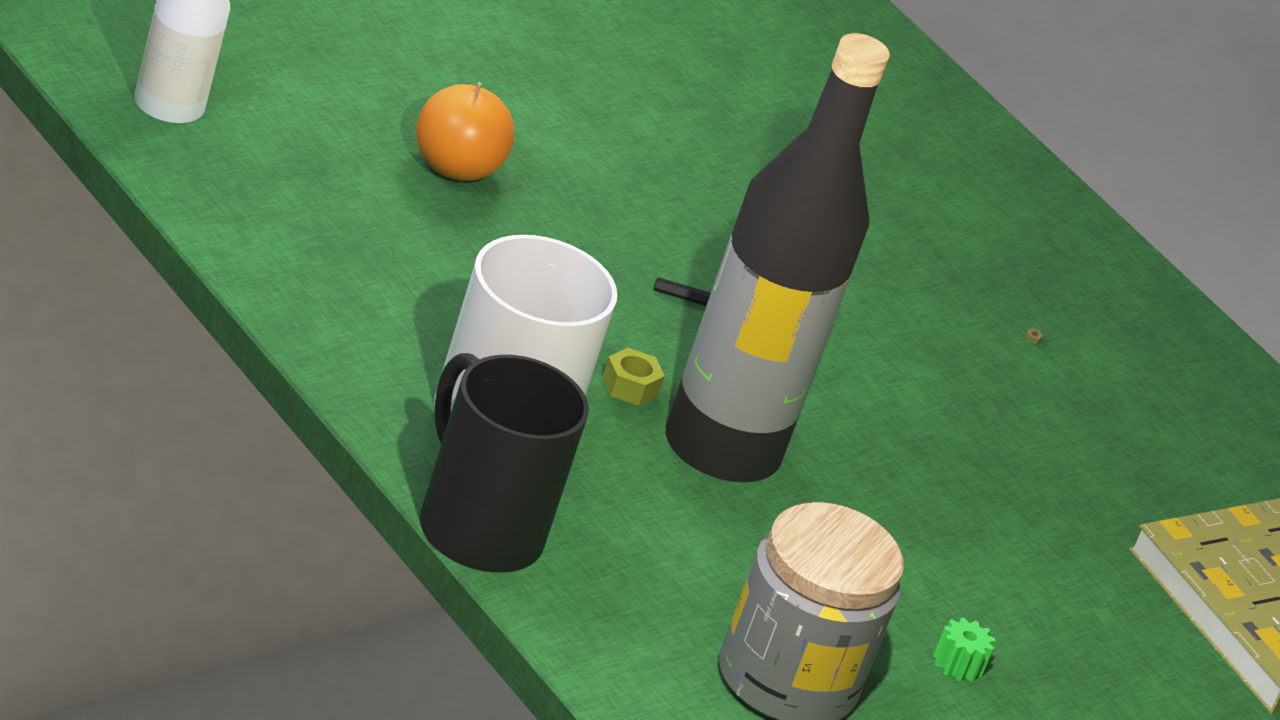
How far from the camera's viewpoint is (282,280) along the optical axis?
8.752 feet

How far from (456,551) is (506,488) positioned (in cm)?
5.8

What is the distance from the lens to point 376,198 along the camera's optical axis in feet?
9.07

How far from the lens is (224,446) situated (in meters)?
3.37

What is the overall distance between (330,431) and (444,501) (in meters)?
0.12

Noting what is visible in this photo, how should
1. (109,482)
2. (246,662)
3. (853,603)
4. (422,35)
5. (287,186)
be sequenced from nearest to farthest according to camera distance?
(853,603), (287,186), (422,35), (109,482), (246,662)

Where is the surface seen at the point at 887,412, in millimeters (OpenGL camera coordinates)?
(158, -34, -2728)

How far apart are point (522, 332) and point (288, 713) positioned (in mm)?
1067

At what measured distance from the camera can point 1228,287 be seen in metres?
4.42

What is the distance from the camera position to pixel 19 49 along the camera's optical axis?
2.79m

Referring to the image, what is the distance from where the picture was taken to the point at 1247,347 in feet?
9.51

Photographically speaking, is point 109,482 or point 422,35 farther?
point 109,482

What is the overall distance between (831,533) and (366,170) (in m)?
0.51

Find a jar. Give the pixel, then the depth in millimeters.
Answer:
(812, 613), 2405 millimeters

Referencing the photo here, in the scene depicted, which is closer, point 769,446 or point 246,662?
point 769,446

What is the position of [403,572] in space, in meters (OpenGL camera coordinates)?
(-0.201, -0.180, -3.620)

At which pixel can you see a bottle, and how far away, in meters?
[780,285], 2.539 meters

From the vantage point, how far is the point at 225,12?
273.8 cm

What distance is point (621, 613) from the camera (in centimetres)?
249.8
